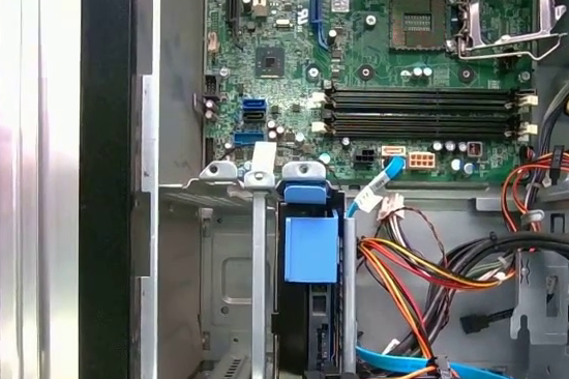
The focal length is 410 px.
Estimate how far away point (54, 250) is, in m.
0.325
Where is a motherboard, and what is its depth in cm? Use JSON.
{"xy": [338, 70], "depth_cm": 30.3}
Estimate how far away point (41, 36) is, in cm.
32.3
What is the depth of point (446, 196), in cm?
31.4
